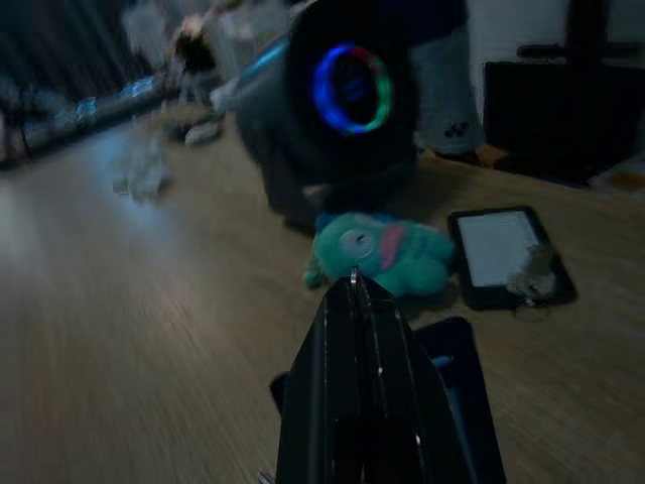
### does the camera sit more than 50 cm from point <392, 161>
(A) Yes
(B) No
(B) No

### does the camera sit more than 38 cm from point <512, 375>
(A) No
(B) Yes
(A) No

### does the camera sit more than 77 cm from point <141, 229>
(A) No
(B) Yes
(A) No

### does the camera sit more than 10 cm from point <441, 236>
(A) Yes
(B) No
(A) Yes

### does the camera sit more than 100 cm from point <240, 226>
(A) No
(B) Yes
(A) No

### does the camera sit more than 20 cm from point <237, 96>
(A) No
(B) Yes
(B) Yes

